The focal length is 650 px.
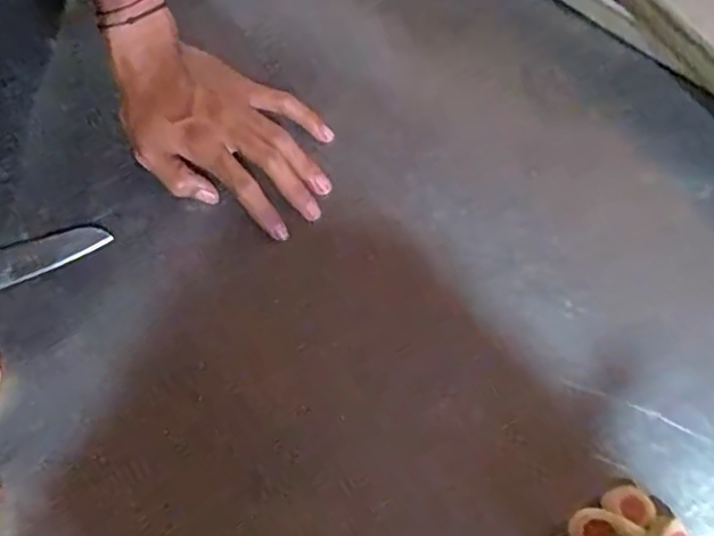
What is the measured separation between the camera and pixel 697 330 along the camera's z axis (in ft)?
1.580

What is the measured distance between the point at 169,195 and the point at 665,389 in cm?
37.9

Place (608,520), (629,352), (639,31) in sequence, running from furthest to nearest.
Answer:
(639,31) > (629,352) > (608,520)

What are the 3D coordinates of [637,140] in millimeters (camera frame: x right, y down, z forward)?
(216, -99, 536)

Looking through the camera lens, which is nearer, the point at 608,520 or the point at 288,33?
the point at 608,520

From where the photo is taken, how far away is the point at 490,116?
1.781 ft

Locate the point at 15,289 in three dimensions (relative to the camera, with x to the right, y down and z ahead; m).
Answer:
(-0.248, 0.015, 0.452)

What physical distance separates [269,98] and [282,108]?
1.3 cm

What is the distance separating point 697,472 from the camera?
1.495 feet

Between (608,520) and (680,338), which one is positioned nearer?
(608,520)

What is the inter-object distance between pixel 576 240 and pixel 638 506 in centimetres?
18.9

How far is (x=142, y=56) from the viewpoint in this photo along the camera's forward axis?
46.9 centimetres

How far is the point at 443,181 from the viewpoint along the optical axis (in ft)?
1.689

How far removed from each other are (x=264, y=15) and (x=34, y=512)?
411 millimetres

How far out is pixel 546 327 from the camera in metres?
0.474

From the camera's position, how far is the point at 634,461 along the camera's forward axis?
0.453 m

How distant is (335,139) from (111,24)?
0.181m

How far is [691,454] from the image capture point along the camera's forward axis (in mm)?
459

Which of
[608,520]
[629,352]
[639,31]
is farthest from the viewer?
[639,31]

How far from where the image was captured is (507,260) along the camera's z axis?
49.3 centimetres

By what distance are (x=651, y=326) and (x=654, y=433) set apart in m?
0.074

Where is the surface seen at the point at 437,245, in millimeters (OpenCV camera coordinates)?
(58, -17, 489)
